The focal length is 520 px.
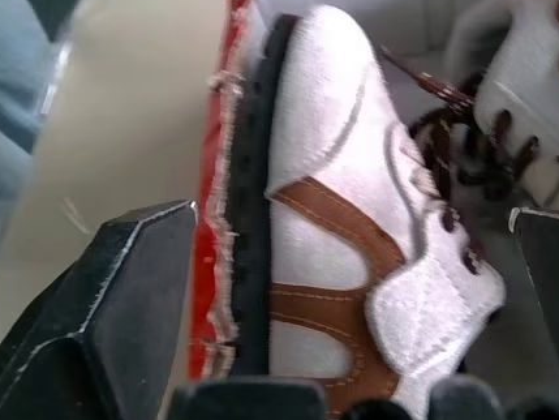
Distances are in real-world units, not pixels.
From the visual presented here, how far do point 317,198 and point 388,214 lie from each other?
2.0 cm

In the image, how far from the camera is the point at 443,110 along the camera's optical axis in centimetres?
17.4

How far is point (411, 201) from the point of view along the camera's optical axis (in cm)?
13.9

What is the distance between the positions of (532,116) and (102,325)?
5.39 inches

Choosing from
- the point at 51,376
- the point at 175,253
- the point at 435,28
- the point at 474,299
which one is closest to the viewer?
the point at 51,376

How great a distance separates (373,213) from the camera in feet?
0.438

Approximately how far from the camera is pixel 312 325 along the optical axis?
121 mm

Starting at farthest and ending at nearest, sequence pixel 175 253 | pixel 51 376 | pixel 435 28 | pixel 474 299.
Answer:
pixel 435 28
pixel 474 299
pixel 175 253
pixel 51 376

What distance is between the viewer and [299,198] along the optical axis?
0.131 meters

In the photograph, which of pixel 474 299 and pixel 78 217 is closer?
pixel 474 299

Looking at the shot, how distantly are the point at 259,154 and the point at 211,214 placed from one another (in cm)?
2.3

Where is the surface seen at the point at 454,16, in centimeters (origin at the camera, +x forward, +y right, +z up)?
(20.9, 7.3, 8.2)

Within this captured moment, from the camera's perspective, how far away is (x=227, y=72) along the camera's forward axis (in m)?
0.145

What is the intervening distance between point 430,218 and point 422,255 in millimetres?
12

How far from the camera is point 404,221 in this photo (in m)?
0.135

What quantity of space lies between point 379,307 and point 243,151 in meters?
0.053

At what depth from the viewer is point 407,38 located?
0.218 meters

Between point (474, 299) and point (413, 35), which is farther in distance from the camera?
point (413, 35)

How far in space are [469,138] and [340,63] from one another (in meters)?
0.054

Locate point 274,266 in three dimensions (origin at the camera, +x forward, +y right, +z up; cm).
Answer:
(12.6, -0.1, -1.4)

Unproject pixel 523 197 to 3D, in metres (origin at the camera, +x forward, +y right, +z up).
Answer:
(0.180, 0.089, 0.004)

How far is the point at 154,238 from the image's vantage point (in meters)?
0.080
